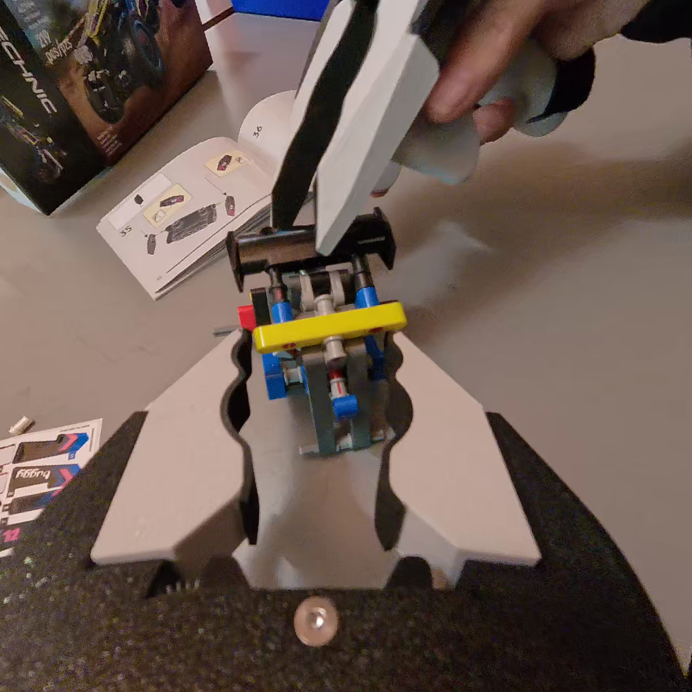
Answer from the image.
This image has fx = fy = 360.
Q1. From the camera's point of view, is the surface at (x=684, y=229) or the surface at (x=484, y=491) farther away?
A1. The surface at (x=684, y=229)

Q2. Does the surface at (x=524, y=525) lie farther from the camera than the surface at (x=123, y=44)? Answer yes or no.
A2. No

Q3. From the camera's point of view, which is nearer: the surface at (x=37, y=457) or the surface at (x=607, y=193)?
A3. The surface at (x=37, y=457)

